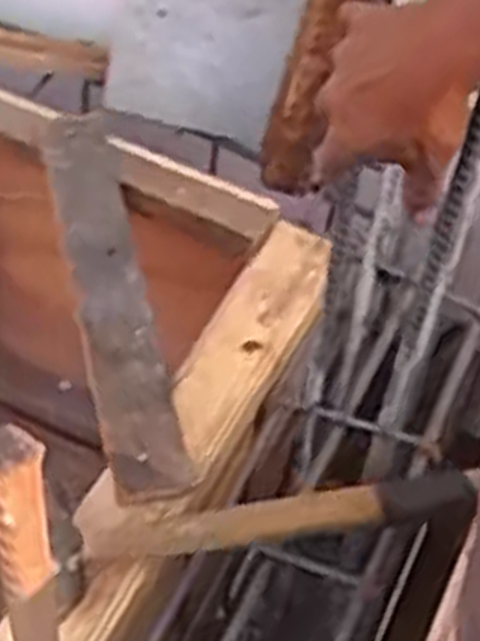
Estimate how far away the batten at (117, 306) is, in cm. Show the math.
Opposite edges: (65, 116), (159, 497)
True size ≈ 31.7 cm
Size in the image = √((159 - 65)² + (497 - 116)²) = 392 px
Focal length ≈ 1180 px
Distance = focal length × true size / size in the image = 1180 × 31.7 / 392 = 95.4 cm
